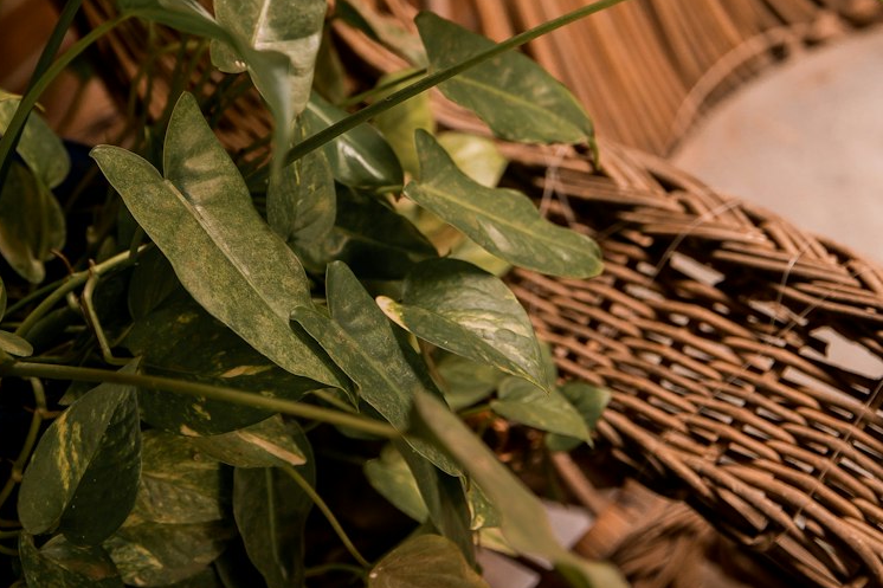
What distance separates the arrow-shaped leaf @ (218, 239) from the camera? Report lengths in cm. 113.4 cm
